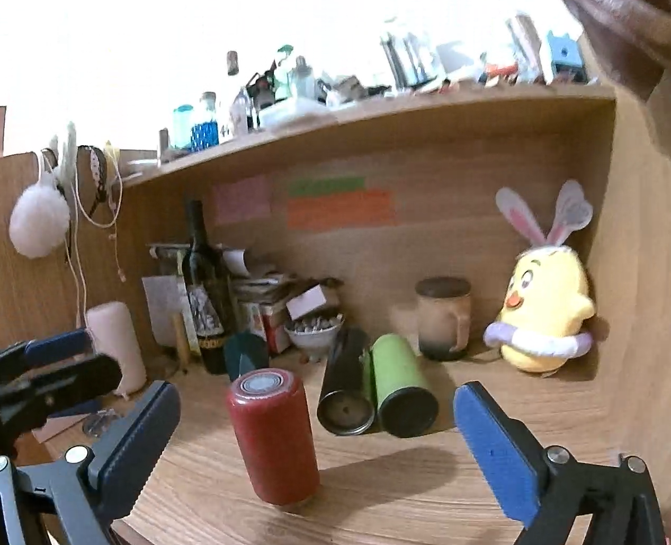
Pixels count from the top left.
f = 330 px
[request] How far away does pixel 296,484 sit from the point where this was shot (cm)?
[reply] 22.1 centimeters
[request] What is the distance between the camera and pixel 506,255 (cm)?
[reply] 50.2 centimeters
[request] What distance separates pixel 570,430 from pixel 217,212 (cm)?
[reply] 74.6 centimeters
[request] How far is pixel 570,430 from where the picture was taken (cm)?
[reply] 26.5 centimeters
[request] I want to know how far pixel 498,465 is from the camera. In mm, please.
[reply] 73 millimeters
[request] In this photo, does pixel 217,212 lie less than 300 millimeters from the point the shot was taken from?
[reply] no
